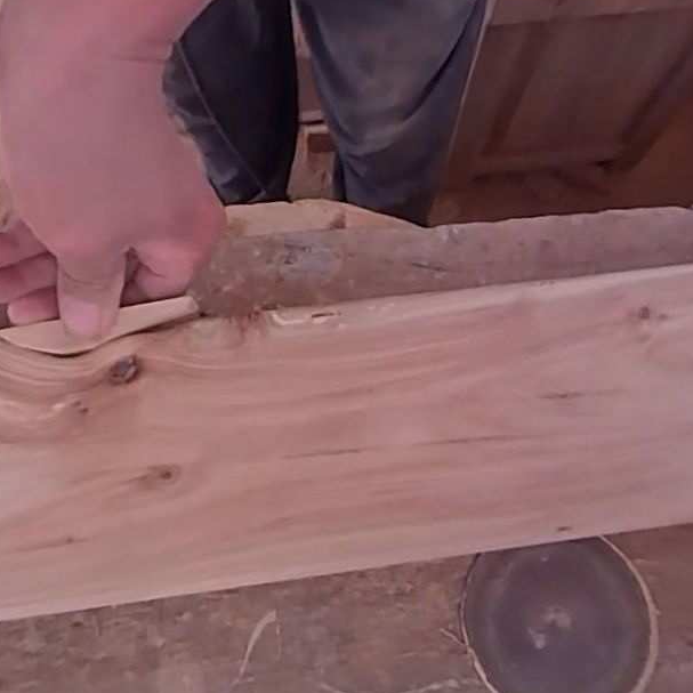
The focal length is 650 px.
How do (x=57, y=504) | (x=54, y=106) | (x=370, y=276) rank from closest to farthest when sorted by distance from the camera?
(x=54, y=106) < (x=57, y=504) < (x=370, y=276)

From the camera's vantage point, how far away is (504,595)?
0.32 m

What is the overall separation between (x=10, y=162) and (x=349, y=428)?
165 mm

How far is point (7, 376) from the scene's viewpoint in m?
0.29

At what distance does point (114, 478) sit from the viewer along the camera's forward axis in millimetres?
270

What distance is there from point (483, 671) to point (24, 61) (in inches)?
12.61

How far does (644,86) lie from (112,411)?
102.3 centimetres

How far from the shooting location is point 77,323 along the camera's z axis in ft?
0.90

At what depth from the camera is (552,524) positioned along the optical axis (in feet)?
0.89

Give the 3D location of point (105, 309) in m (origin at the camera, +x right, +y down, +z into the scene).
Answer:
(-0.103, -0.015, 0.279)

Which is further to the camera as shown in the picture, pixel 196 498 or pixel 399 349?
pixel 399 349

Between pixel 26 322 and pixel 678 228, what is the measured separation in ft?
1.23

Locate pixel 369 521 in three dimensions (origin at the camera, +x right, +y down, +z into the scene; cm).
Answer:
(1.0, 7.4, 27.1)

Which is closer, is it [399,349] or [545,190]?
[399,349]

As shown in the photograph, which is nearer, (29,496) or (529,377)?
(29,496)

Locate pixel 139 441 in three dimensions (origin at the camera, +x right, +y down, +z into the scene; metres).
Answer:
(-0.088, 0.040, 0.276)

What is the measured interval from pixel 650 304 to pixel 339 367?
0.15 meters

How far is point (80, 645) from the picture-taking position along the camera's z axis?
1.020ft

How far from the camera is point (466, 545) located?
0.27m

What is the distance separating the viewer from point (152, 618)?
317mm

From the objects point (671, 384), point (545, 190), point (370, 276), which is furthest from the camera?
point (545, 190)

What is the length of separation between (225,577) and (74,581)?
60mm

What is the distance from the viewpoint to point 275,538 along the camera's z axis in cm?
26.4
